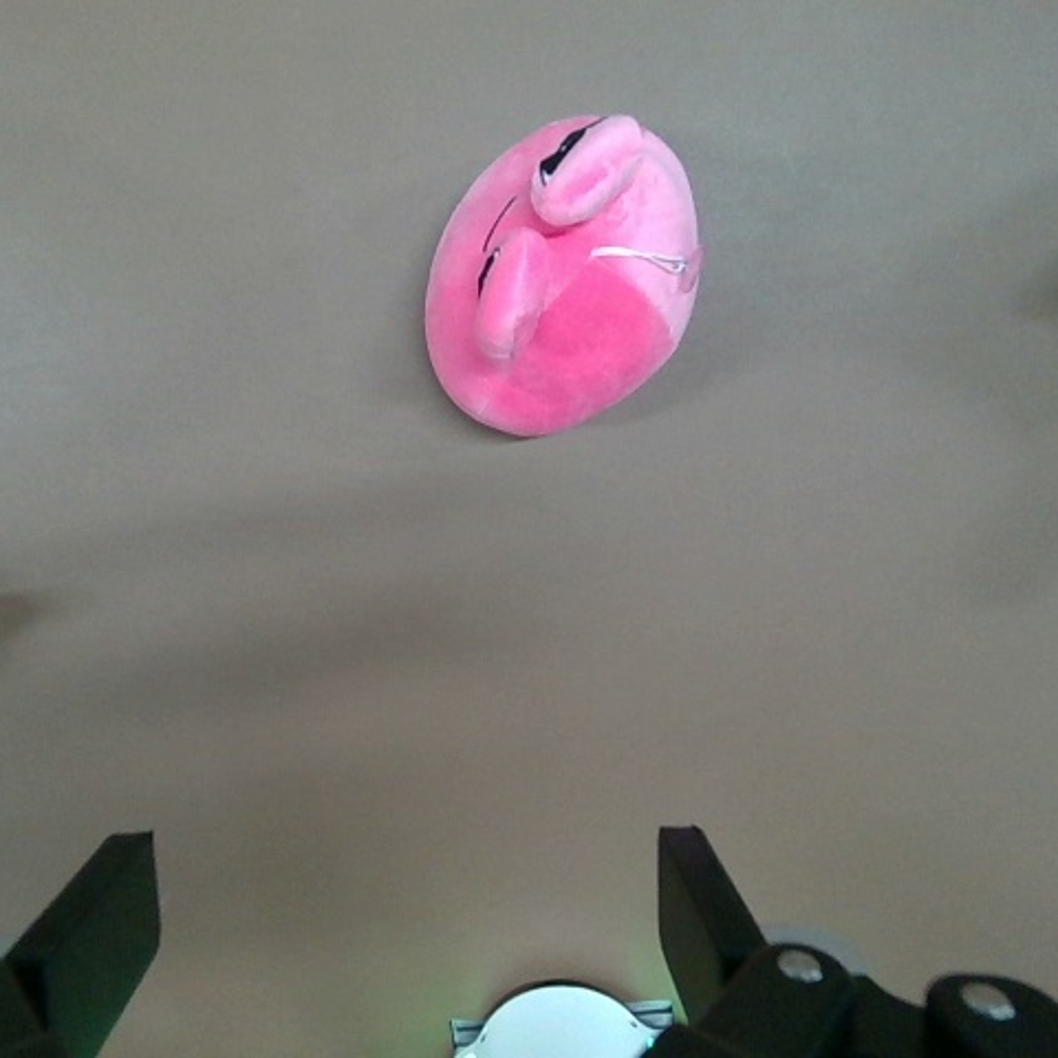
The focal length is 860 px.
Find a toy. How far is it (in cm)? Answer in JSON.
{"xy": [565, 270], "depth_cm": 43.6}
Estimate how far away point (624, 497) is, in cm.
61.3
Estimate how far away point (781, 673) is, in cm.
63.6
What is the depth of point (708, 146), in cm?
55.7
